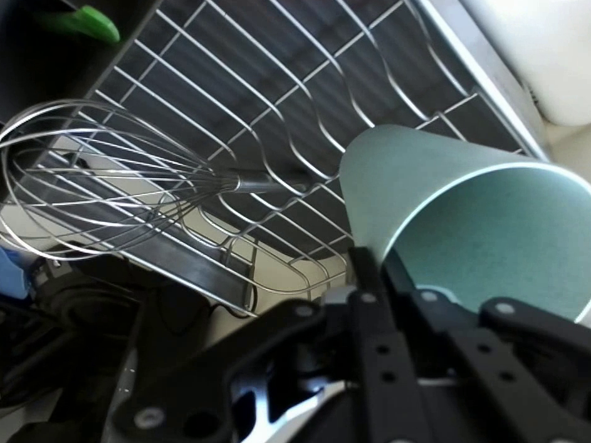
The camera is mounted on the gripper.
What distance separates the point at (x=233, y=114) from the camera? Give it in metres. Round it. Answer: 0.38
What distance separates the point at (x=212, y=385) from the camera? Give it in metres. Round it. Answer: 0.09
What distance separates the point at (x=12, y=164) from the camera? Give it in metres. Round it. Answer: 0.30
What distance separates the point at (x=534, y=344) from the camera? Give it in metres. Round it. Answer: 0.11
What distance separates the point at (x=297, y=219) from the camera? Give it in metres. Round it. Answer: 0.47
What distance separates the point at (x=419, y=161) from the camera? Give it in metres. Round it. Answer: 0.18
